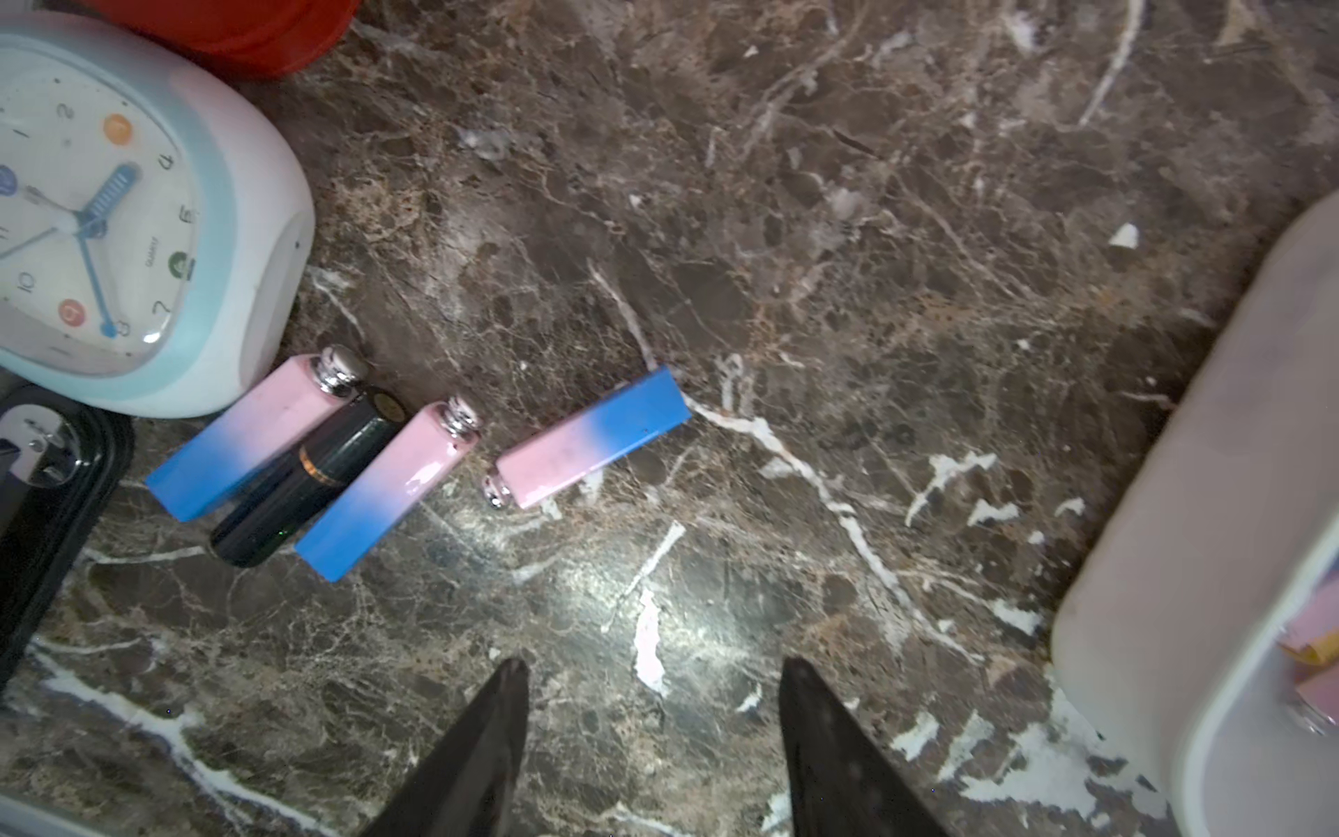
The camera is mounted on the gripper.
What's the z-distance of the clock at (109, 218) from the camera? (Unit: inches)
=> Depth: 5.3 inches.
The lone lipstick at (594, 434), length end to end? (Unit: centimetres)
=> It comes to about 6.9 centimetres.
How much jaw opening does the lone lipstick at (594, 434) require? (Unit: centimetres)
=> Looks like 2.0 centimetres.
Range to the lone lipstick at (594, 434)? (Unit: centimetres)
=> The lone lipstick at (594, 434) sits about 16.5 centimetres away.
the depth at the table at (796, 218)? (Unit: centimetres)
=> It's about 17.4 centimetres away.
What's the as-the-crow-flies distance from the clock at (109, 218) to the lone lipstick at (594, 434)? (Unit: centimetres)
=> roughly 15.1 centimetres
